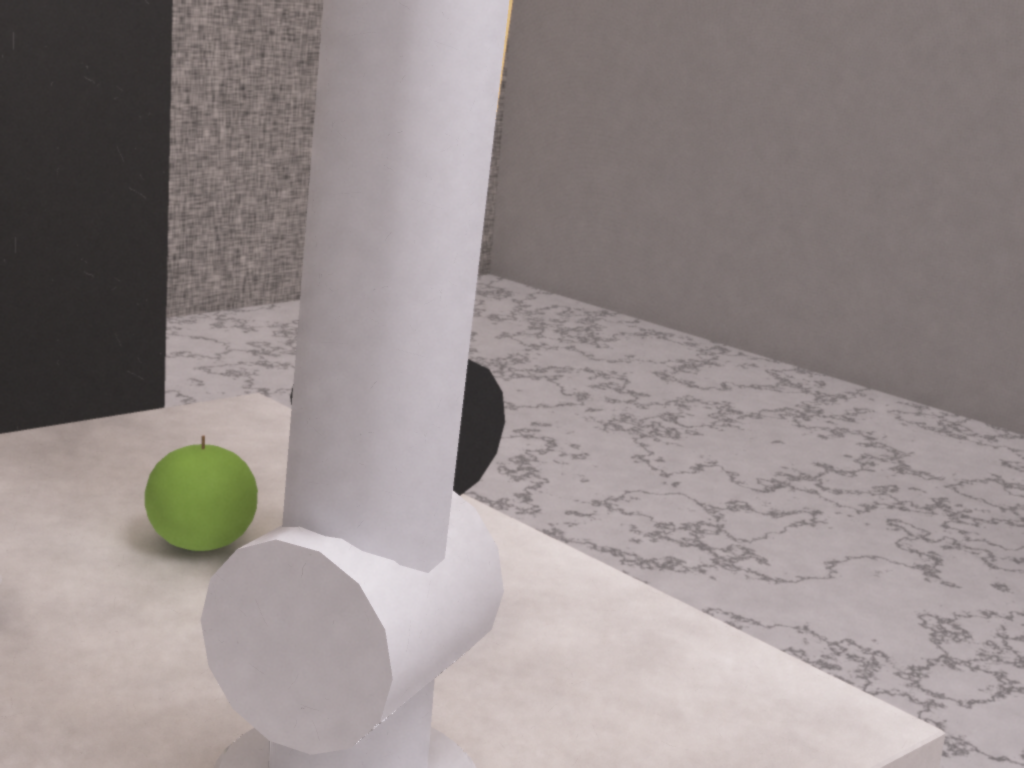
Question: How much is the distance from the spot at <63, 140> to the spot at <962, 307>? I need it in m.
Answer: 3.230

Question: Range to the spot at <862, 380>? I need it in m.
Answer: 4.486

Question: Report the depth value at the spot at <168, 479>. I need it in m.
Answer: 1.075

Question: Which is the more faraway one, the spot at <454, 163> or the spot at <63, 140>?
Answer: spot at <63, 140>

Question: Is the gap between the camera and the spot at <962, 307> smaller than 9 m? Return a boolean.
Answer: True

